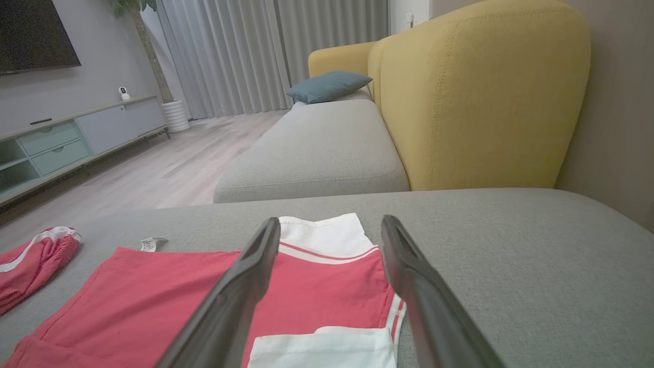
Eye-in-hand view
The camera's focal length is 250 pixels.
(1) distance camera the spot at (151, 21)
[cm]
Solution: Maybe 315.9 cm.
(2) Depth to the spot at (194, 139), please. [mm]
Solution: Depth: 2752 mm.
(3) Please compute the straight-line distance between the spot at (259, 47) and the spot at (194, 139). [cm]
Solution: About 163.7 cm.
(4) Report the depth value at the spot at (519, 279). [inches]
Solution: Roughly 10.8 in from the viewpoint.
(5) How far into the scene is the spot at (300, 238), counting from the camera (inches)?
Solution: It's about 14.4 in away.
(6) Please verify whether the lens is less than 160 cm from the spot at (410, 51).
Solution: Yes.
